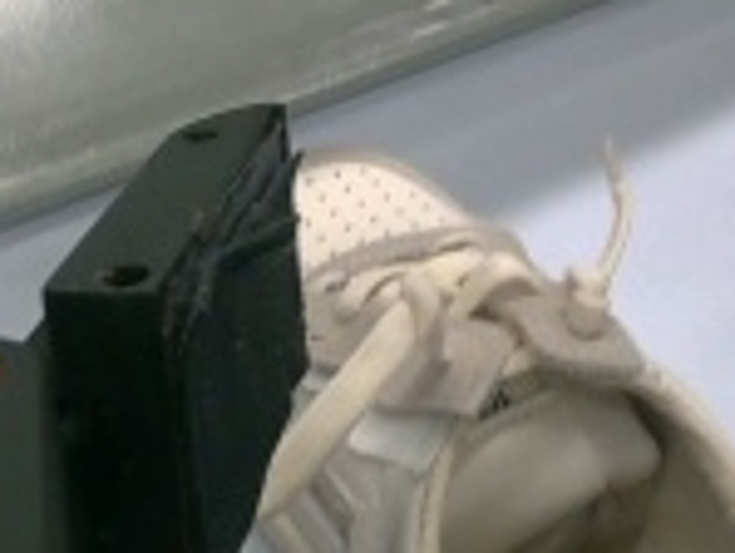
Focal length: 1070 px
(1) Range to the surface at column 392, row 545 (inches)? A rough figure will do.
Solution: 7 inches
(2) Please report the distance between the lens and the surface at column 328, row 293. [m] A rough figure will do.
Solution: 0.20 meters
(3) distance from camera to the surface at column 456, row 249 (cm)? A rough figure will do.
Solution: 20 centimeters
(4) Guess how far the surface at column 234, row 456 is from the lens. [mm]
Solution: 90 millimeters
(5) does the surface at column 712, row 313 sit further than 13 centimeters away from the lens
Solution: yes
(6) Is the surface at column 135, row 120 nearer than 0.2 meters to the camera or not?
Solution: no
